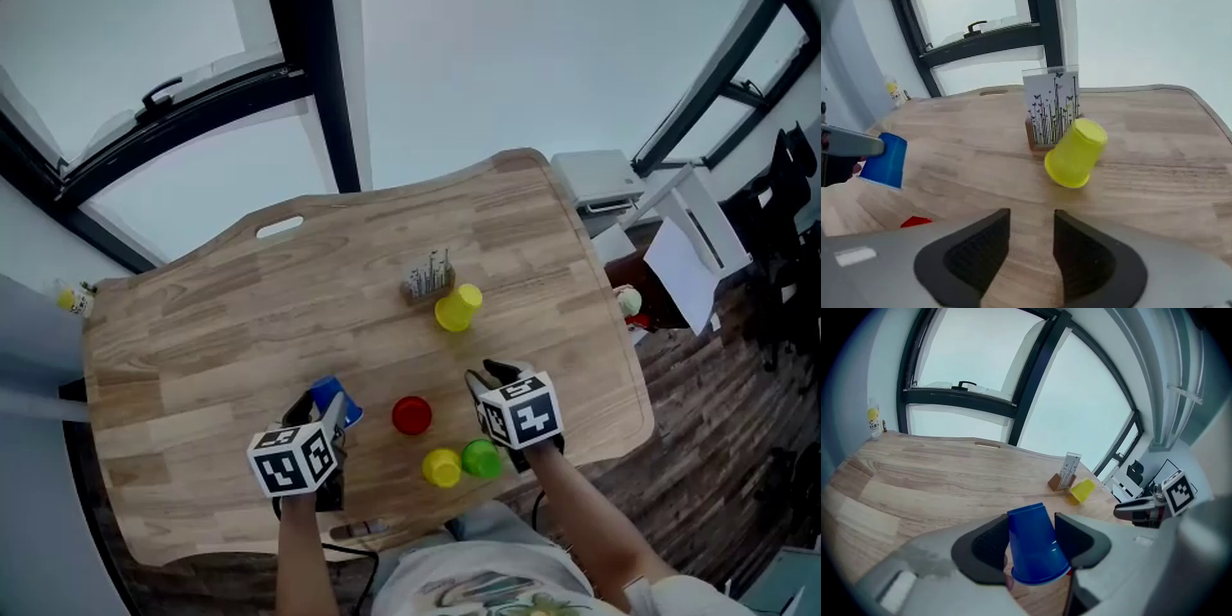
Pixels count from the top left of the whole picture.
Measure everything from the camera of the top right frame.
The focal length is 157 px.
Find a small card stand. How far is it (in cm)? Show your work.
Position in the image: (1048, 111)
Edges: (1027, 109), (1078, 105)
Size in pixels = √((1078 − 1027)² + (109 − 105)²) = 51 px
True size ≈ 8.6 cm
Distance = focal length × true size ÷ size in pixels = 157 × 8.6 ÷ 51 = 26.5 cm
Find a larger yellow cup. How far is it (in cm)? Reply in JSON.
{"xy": [1074, 154], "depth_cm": 18.8}
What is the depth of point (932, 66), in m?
0.91
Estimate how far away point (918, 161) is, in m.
0.33
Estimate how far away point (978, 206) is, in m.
0.23
